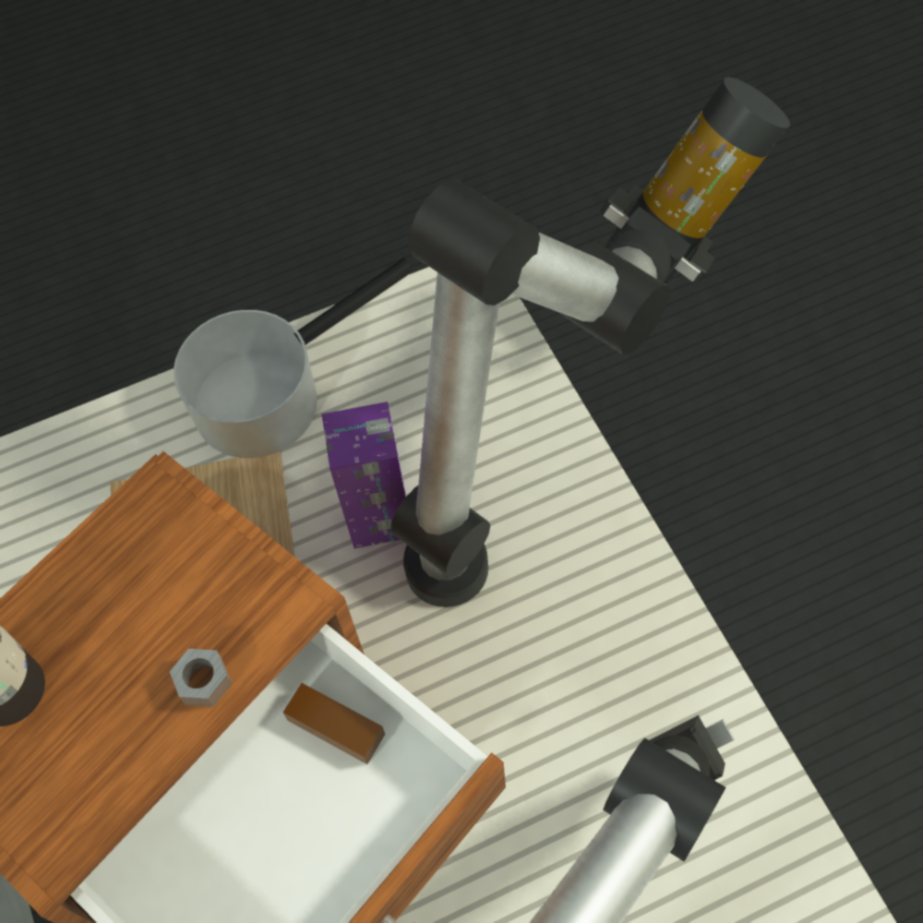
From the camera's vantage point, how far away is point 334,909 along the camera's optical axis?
971 mm

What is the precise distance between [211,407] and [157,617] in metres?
0.69

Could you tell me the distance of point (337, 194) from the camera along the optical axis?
9.655ft

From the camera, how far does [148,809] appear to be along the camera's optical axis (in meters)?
0.94

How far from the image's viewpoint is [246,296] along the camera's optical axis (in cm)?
281.1

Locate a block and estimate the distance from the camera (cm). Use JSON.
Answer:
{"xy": [334, 723], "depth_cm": 101.9}

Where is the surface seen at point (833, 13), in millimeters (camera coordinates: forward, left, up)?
(3145, -936, 1129)

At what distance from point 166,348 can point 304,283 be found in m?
0.34

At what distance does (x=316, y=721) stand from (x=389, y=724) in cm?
6.3

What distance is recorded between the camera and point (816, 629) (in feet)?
7.74

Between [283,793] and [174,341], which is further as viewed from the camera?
[174,341]

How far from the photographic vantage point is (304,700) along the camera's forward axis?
40.57 inches

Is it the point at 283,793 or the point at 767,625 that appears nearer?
the point at 283,793

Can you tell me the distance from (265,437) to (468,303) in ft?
1.81

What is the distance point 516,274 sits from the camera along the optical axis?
3.565ft

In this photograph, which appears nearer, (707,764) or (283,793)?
(283,793)

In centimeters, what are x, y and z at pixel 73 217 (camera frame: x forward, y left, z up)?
(295.2, 91.8, 57.7)

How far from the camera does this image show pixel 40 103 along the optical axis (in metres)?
3.14

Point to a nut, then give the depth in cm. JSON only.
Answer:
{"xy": [192, 665], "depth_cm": 96.7}
